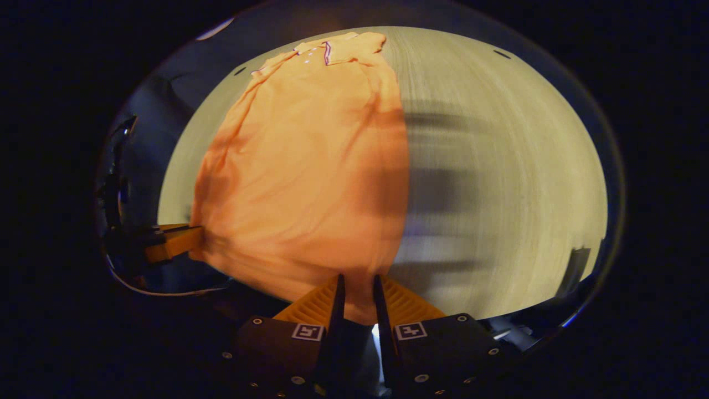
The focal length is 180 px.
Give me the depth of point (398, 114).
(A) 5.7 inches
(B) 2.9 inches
A
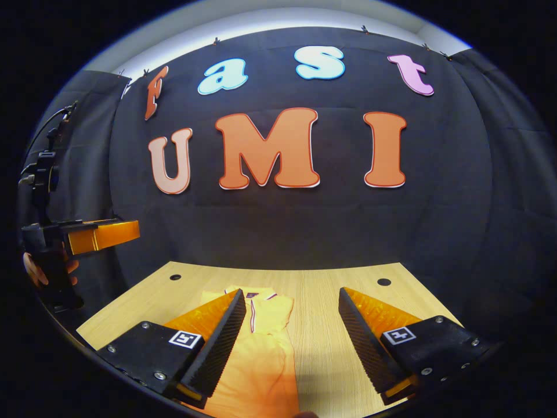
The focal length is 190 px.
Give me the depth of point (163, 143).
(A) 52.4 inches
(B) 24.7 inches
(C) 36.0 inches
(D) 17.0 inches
B
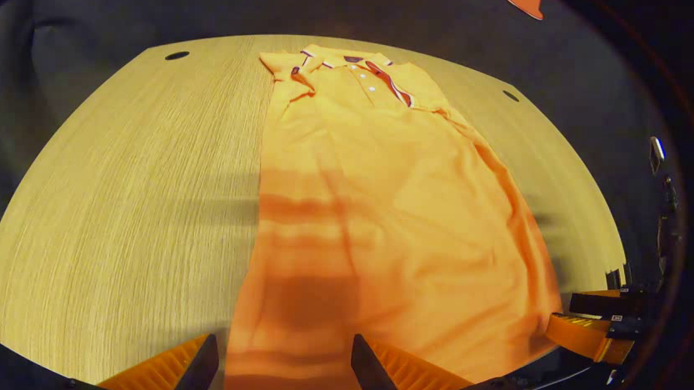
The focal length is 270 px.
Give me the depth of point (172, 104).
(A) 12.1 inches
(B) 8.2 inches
A
